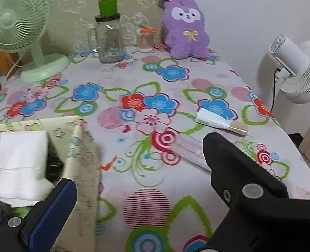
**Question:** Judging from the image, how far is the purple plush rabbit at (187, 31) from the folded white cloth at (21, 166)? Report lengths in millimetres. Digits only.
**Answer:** 530

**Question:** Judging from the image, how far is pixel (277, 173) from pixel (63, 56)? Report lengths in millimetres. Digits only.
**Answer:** 653

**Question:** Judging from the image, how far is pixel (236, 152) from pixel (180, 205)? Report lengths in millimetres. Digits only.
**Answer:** 183

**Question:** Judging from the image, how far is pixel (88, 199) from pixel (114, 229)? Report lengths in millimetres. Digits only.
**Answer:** 55

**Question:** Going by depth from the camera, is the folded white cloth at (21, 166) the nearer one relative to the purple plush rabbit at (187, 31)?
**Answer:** yes

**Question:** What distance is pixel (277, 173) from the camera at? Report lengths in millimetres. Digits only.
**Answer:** 260

